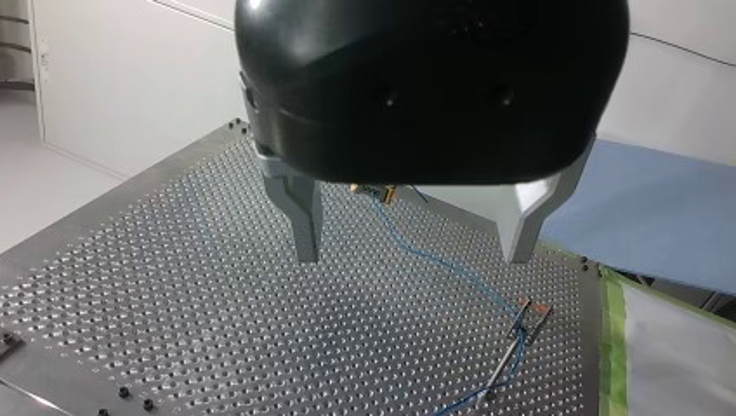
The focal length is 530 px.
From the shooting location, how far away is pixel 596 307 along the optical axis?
92.4 centimetres

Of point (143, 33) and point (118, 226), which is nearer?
point (118, 226)

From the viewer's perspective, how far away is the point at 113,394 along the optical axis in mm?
553

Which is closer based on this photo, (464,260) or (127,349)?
(127,349)

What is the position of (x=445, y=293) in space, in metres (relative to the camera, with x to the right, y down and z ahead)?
(0.114, 0.111, 0.841)

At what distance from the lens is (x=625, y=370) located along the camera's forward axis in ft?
2.65

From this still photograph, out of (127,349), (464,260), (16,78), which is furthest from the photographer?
(16,78)

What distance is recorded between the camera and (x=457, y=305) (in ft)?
2.70

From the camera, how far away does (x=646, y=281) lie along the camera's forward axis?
1126 millimetres

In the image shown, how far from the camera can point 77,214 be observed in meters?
0.76

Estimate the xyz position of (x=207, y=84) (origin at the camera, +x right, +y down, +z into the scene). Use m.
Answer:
(-0.516, -0.436, 1.638)

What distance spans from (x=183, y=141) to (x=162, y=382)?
134.5 centimetres

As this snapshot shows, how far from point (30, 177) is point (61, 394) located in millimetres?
1633

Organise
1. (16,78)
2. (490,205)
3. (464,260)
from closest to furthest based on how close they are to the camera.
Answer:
(464,260), (490,205), (16,78)

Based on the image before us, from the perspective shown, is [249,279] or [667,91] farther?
[667,91]

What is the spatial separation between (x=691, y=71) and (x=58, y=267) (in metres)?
1.38

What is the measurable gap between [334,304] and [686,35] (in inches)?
42.65

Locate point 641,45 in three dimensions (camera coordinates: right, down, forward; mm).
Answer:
(644, -431, 1275)

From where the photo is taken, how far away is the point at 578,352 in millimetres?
811

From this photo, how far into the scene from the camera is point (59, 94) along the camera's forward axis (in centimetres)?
185.6

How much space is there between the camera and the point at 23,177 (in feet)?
6.08

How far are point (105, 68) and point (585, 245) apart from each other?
157.1cm

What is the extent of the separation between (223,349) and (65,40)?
1568 mm
